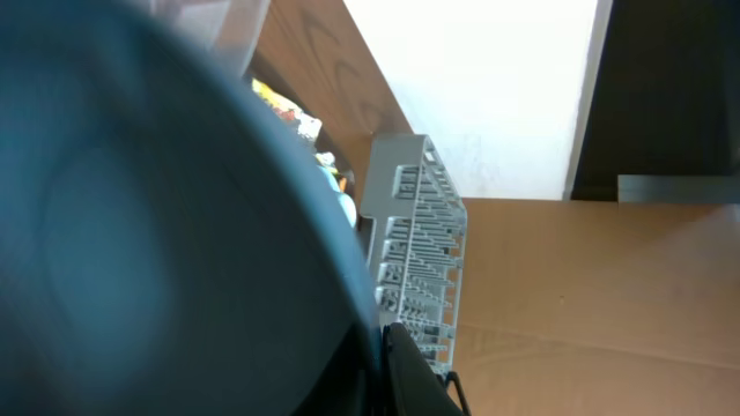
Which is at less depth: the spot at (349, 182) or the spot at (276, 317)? the spot at (276, 317)
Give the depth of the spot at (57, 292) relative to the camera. About 13.4 centimetres from the camera.
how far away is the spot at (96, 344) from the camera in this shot Around 13.7 centimetres.
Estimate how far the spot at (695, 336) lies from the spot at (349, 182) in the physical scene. Straight line: 94.9 centimetres.
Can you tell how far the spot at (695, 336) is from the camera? That's 91.0 centimetres.
